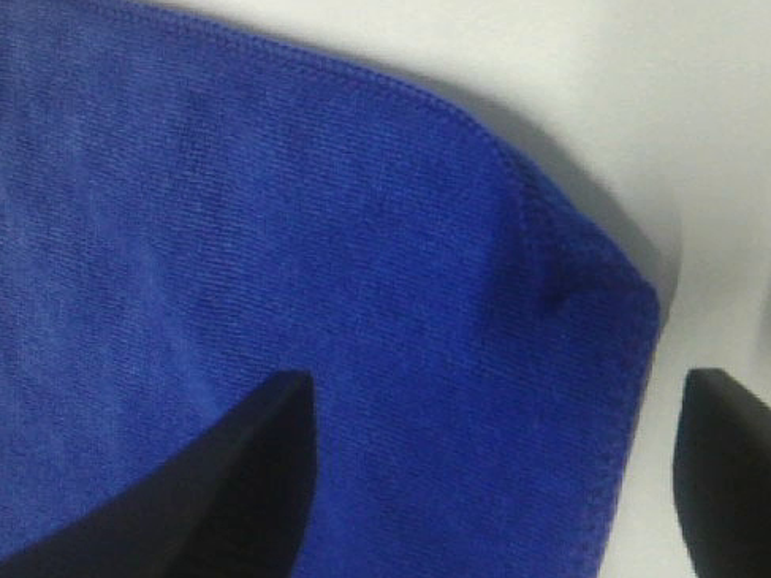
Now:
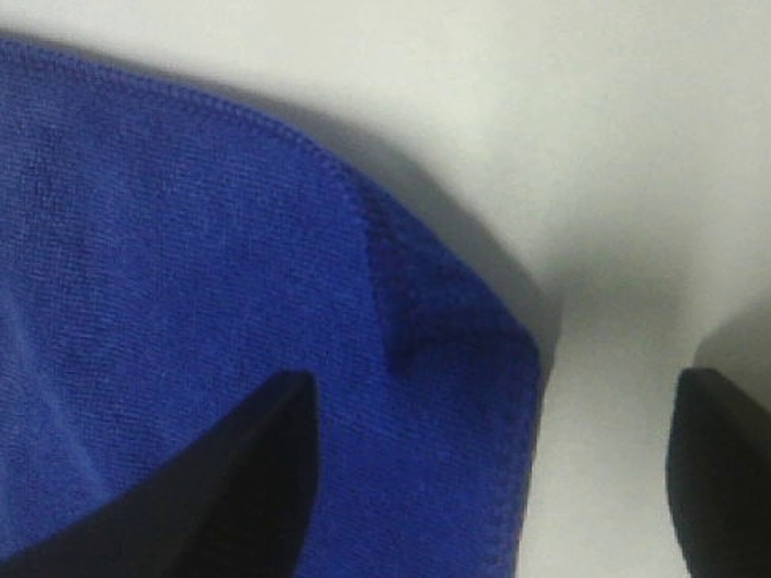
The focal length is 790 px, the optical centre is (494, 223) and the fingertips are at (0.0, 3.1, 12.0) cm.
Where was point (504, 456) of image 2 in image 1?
[617, 399]
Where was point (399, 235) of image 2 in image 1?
[547, 196]
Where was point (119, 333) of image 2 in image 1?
[249, 281]
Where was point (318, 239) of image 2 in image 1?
[452, 201]
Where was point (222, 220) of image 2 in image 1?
[362, 181]
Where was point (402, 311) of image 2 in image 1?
[555, 262]
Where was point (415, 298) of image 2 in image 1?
[566, 251]
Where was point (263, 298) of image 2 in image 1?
[395, 253]
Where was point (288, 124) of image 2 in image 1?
[440, 96]
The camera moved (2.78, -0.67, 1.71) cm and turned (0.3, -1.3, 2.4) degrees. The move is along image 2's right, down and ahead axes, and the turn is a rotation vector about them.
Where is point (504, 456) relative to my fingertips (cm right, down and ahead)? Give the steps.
In image 1: (617, 399)
Lens distortion: small
Corrected for the turn = (617, 399) rotated by (-0.3, 1.3, -2.4) degrees = (643, 398)
Parallax in x = 643 - 504 = 139 px
Pixels from centre = 643 - 494 = 149 px
Depth = (focal length * move right - pixels from centre * move ahead) / parallax = (790 * 2.78 - 149 * 1.71) / 139 = (2196.2 - 254.79) / 139 = 1941.41 / 139 = 14.0 cm
Right of the camera = (x - centre x) * depth / focal length = (504 - 494) * 14.0 / 790 = 0.2 cm
Down from the camera = (y - centre y) * depth / focal length = (456 - 223) * 14.0 / 790 = 4.1 cm
From the fingertips = (right, down, depth) - fingertips = (0.2, 4.1, 14.0) - (0.0, 3.1, 12.0) = (0.2, 1.0, 2.0) cm
Between the fingers? maybe
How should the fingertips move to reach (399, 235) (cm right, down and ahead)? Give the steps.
In image 1: (547, 196)
Lens distortion: small
Corrected for the turn = (547, 196) rotated by (-0.3, 1.3, -2.4) degrees = (564, 198)
Parallax in x = 564 - 399 = 165 px
Pixels from centre = 564 - 494 = 70 px
Depth = (focal length * move right - pixels from centre * move ahead) / parallax = (790 * 2.78 - 70 * 1.71) / 165 = (2196.2 - 119.7) / 165 = 2076.5 / 165 = 12.6 cm
Right of the camera = (x - centre x) * depth / focal length = (399 - 494) * 12.6 / 790 = -1.5 cm
Down from the camera = (y - centre y) * depth / focal length = (235 - 223) * 12.6 / 790 = 0.2 cm
From the fingertips = (right, down, depth) - fingertips = (-1.5, 0.2, 12.6) - (0.0, 3.1, 12.0) = (-1.5, -2.9, 0.6) cm
Between the fingers? no
